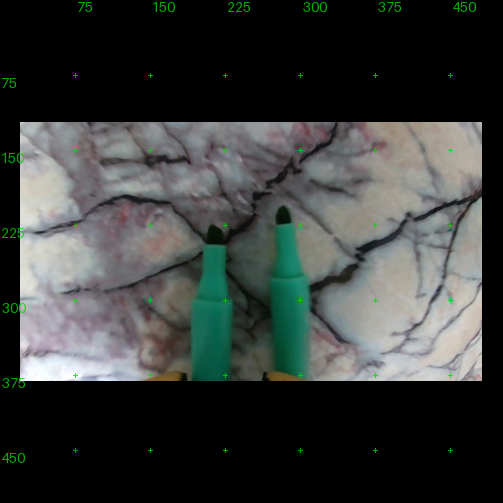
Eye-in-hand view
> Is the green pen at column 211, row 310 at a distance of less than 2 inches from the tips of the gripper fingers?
Yes
